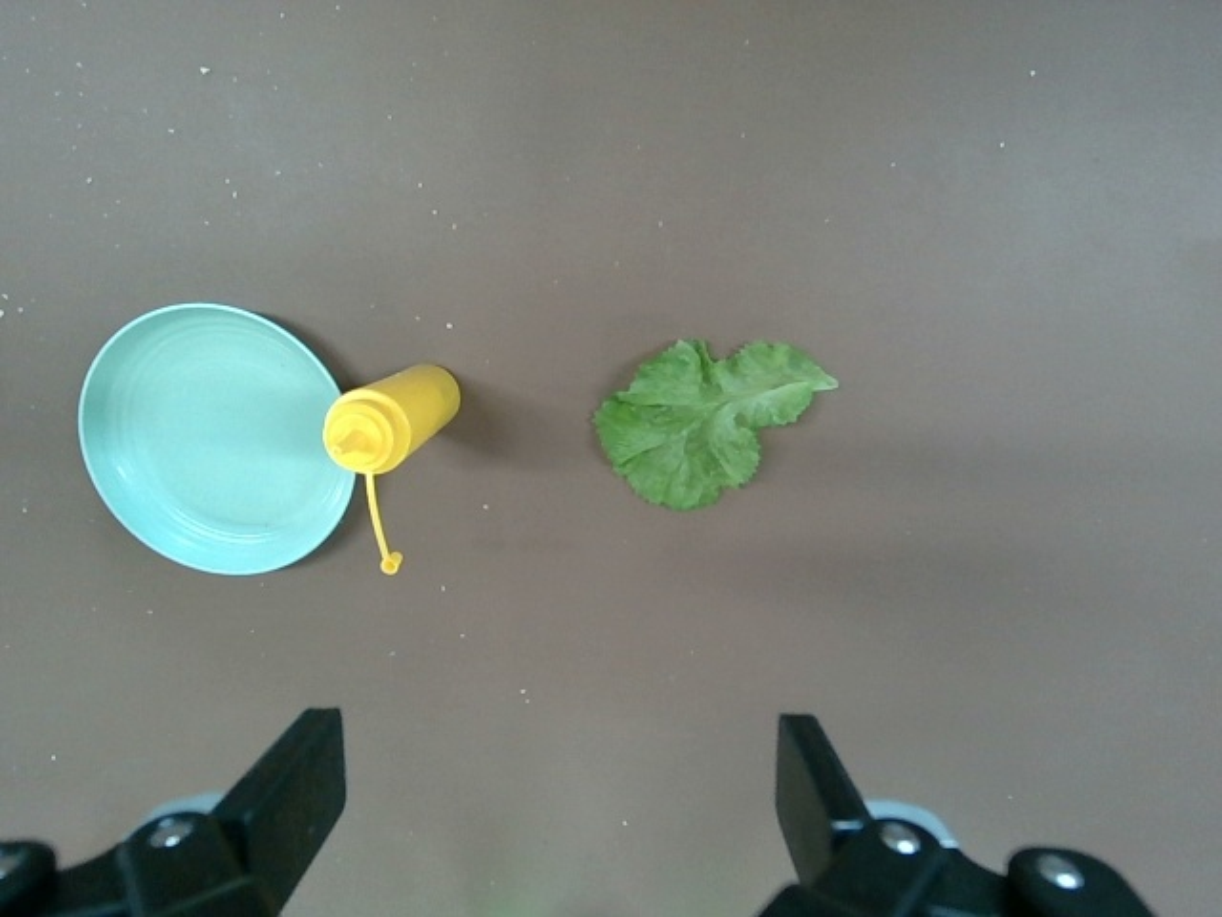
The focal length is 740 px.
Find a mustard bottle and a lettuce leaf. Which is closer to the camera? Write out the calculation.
Mustard bottle: pixel (392, 421), depth ≈ 39.4 cm
Lettuce leaf: pixel (703, 417), depth ≈ 52.9 cm
Compare the depths: 39.4 < 52.9
Answer: mustard bottle
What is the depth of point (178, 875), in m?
0.10
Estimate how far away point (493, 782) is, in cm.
62.0
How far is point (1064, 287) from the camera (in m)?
0.51
